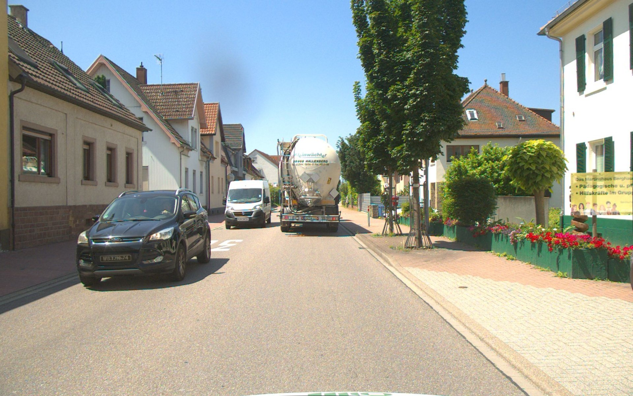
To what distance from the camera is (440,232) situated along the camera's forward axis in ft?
61.9

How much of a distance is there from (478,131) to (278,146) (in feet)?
85.5

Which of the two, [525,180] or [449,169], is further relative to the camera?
[449,169]

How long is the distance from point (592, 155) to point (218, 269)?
45.7 ft

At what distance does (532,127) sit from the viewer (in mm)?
42870

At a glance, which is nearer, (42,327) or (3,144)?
(42,327)

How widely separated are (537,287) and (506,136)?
118 ft

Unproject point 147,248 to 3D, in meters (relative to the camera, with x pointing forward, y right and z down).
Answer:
(9.54, -3.12, 0.93)

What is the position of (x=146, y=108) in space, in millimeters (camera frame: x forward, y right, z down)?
(32668, -10763, -5027)

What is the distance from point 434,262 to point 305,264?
2.85 metres

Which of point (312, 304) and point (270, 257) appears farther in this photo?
point (270, 257)

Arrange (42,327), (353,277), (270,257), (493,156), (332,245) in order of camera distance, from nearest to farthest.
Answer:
(42,327)
(353,277)
(270,257)
(332,245)
(493,156)

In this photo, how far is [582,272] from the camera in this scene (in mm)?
9033

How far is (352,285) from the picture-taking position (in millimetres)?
9273

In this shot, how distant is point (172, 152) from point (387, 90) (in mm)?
21774

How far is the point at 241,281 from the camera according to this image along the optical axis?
943 cm

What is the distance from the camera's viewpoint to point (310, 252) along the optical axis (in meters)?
14.8

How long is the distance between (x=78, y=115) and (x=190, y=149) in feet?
53.4

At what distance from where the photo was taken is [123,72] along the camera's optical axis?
3529 centimetres

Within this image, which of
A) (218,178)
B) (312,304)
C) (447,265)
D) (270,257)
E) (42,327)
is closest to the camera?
(42,327)

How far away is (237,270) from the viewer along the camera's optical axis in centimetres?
1105

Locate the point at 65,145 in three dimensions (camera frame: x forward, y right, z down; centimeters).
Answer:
(1775, -855, -158)

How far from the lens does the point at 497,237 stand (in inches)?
511
